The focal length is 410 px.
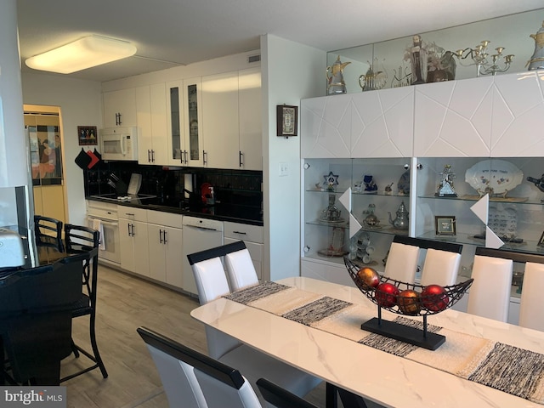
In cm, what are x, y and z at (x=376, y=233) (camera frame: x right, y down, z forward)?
(92, 26, 364)

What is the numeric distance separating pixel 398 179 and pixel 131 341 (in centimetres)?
258

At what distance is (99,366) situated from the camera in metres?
2.82

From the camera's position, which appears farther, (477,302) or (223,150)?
(223,150)

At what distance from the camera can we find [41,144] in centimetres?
556

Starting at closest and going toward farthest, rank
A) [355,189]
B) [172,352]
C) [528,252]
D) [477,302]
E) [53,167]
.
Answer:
[172,352] → [477,302] → [528,252] → [355,189] → [53,167]

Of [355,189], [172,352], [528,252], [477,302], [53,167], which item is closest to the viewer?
[172,352]

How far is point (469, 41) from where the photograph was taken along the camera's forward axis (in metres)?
3.14

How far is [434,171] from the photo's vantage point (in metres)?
3.27

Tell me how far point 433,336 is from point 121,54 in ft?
11.0

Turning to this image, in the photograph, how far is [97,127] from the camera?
5660mm

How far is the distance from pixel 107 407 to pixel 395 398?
1.95 metres

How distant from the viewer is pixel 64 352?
2.44 metres

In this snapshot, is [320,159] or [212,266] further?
[320,159]

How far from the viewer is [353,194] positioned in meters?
3.70

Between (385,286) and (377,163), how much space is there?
201 centimetres

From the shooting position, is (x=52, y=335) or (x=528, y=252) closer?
(x=52, y=335)

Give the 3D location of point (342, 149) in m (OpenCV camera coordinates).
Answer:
(0.61, -0.47, 3.54)

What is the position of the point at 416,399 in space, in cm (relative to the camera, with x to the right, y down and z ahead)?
(44, 60, 126)

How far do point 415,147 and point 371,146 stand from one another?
364 millimetres

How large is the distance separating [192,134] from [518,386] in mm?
3870

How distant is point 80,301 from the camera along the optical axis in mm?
2779

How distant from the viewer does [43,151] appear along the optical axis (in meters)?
5.57
